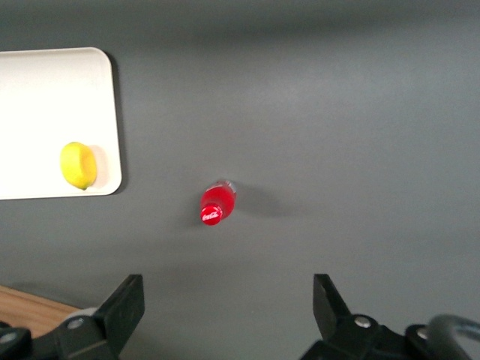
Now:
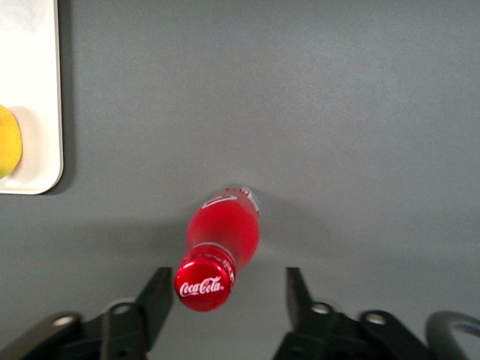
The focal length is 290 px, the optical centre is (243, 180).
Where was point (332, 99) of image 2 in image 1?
[272, 127]
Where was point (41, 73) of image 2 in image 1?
[105, 125]
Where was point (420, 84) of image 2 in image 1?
[320, 115]
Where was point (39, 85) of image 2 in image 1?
[104, 131]
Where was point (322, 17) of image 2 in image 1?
[262, 82]
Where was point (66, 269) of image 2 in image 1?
[126, 237]
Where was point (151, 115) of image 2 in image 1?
[170, 143]
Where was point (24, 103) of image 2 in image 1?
[96, 143]
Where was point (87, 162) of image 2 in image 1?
[135, 173]
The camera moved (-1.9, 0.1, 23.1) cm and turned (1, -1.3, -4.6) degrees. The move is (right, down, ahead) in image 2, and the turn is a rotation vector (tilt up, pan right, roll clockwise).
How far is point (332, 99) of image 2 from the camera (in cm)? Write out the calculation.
Match in image 1: (272, 127)
Lens distortion: small
Without the rotation = (272, 127) rotated by (-1, 1.3, 4.6) degrees = (283, 135)
Parallax in x = 283 − 332 = -49 px
Pixels from centre = 283 − 243 = 40 px
Depth = (focal length × move right − pixels from centre × move ahead) ÷ parallax = (290 × (-1.9) − 40 × 23.1) ÷ (-49) = (-551 − 924) ÷ (-49) = -1475 ÷ (-49) = 30.1 cm
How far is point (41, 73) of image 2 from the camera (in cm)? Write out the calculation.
Match in image 1: (105, 125)
Lens distortion: small
Without the rotation = (105, 125) rotated by (-1, 1.3, 4.6) degrees = (118, 120)
Parallax in x = 118 − 41 = 77 px
Pixels from centre = 118 − 243 = -125 px
Depth = (focal length × move right − pixels from centre × move ahead) ÷ parallax = (290 × (-1.9) − (-125) × 23.1) ÷ 77 = (-551 − (-2887.5)) ÷ 77 = 2336.5 ÷ 77 = 30.3 cm
